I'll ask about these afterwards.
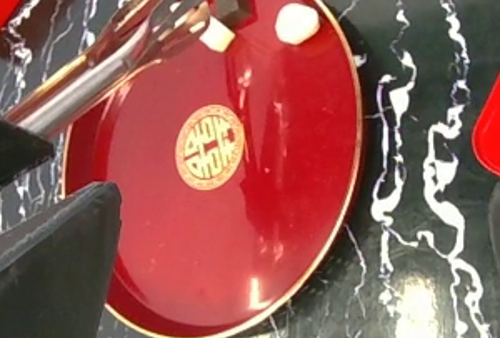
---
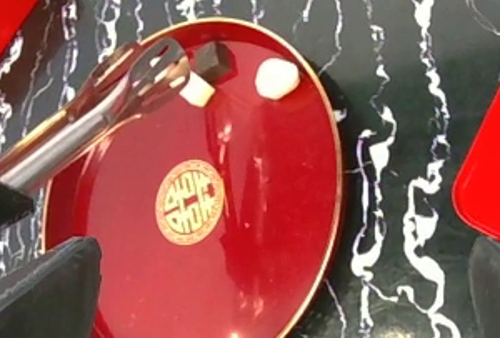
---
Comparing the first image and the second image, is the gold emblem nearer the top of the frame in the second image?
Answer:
no
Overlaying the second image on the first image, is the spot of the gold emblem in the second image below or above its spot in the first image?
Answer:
below
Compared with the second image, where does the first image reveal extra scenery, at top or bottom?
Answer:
bottom
